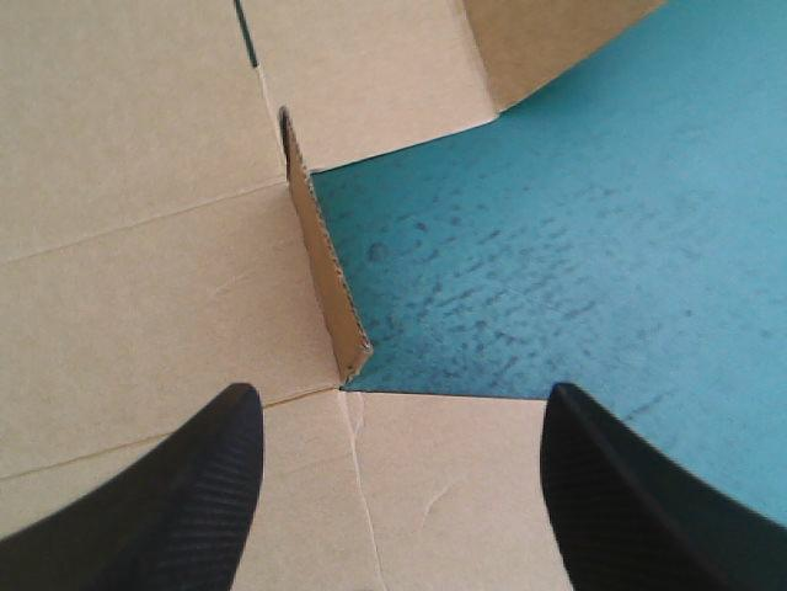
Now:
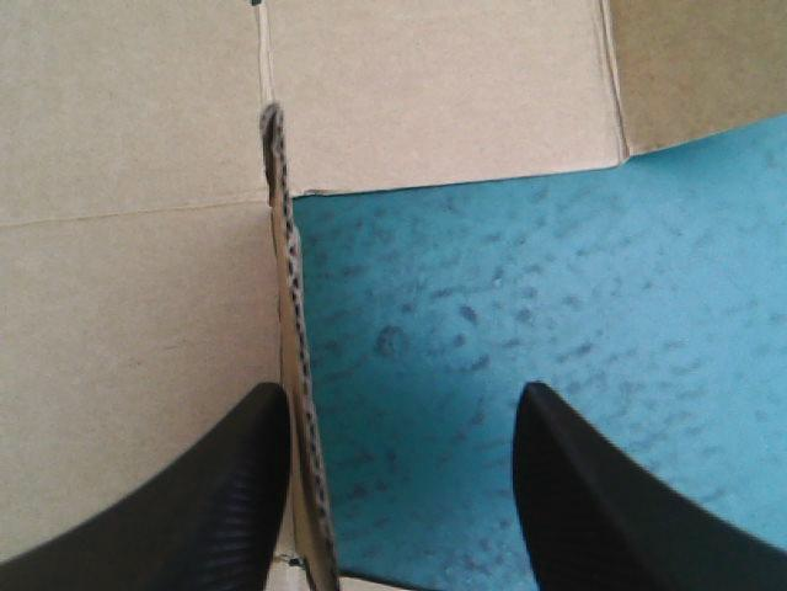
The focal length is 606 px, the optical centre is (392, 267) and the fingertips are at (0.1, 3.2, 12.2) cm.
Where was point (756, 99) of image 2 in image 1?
[553, 62]
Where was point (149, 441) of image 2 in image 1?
[242, 334]
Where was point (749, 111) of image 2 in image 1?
[553, 70]
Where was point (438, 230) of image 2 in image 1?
[393, 180]
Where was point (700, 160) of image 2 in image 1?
[545, 107]
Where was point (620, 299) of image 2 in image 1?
[510, 200]
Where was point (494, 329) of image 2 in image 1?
[438, 232]
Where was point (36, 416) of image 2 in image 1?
[171, 333]
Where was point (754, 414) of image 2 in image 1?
[606, 253]
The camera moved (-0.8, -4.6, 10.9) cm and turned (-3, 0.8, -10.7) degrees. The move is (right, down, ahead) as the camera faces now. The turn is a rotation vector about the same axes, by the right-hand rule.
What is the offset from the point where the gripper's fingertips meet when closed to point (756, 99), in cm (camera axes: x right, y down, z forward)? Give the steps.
Match in image 1: (553, 62)
Lens distortion: small
With the camera's turn undone = (553, 62) rotated by (3, -0.8, 10.7) degrees = (585, 61)
Parallax in x = 585 - 756 = -171 px
Pixels from centre = 585 - 392 = 193 px
Depth = (focal length · move right - pixels from centre · move ahead) / parallax = (606 · (-0.8) - 193 · 10.9) / (-171) = (-484.8 - 2103.7) / (-171) = -2588.5 / (-171) = 15.1 cm
Right of the camera = (x - centre x) · depth / focal length = (756 - 392) · 15.1 / 606 = 9.1 cm
Down from the camera = (y - centre y) · depth / focal length = (99 - 267) · 15.1 / 606 = -4.2 cm
From the fingertips = (right, down, depth) - fingertips = (9.1, -4.2, 15.1) - (0.1, 3.2, 12.2) = (9.0, -7.4, 2.9) cm
If I closed now, would that point be between the fingertips? no
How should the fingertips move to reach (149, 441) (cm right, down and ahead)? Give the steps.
Match in image 1: (242, 334)
Lens distortion: small
With the camera's turn undone = (242, 334) rotated by (3, -0.8, 10.7) degrees = (227, 273)
Parallax in y = 273 - 441 = -168 px
Pixels from centre = 273 - 267 = 6 px
Depth = (focal length · move down - pixels from centre · move ahead) / parallax = (606 · (-4.6) - 6 · 10.9) / (-168) = (-2787.6 - 65.4) / (-168) = -2853 / (-168) = 17.0 cm
Right of the camera = (x - centre x) · depth / focal length = (149 - 392) · 17.0 / 606 = -6.8 cm
Down from the camera = (y - centre y) · depth / focal length = (441 - 267) · 17.0 / 606 = 4.9 cm
From the fingertips = (right, down, depth) - fingertips = (-6.8, 4.9, 17.0) - (0.1, 3.2, 12.2) = (-6.9, 1.7, 4.8) cm
If I closed now, would that point be between the fingertips? no
